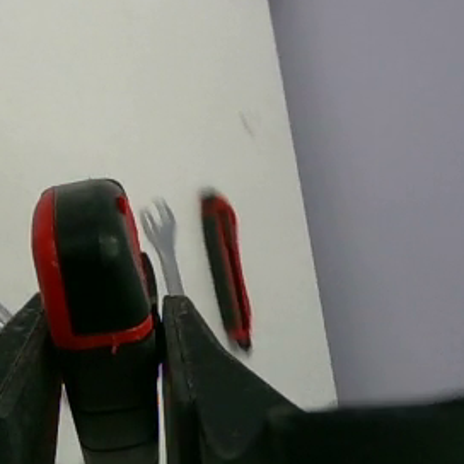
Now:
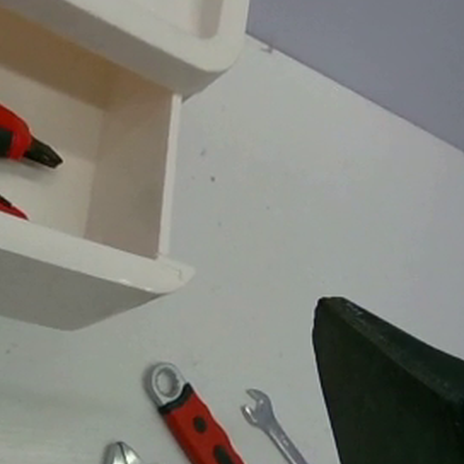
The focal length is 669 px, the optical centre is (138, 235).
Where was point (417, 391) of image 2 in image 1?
on the gripper
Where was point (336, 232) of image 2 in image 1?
[66, 39]
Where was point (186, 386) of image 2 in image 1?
out of view
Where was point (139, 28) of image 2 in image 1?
out of view
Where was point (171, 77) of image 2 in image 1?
out of view
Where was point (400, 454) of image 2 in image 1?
on the gripper
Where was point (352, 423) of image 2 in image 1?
on the gripper
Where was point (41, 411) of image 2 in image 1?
out of view
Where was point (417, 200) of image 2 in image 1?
out of view
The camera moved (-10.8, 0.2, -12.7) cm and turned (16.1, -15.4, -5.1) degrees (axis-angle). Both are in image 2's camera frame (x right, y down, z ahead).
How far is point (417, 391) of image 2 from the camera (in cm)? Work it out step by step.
In image 1: it moves with the camera, so can't triangulate
Estimated depth ≈ 9.4 cm
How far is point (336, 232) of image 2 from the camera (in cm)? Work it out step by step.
In image 1: (66, 39)
Lens distortion: small
With the camera's turn undone = (66, 39) rotated by (-16.1, 15.4, 5.1) degrees = (256, 235)
Parallax in x = 256 - 336 = -80 px
Pixels from centre = 256 - 138 = 118 px
Depth = (focal length · move right - pixels from centre · move ahead) / parallax = (669 · (-10.8) - 118 · (-12.7)) / (-80) = (-7225.2 - (-1498.6)) / (-80) = -5726.6 / (-80) = 71.6 cm
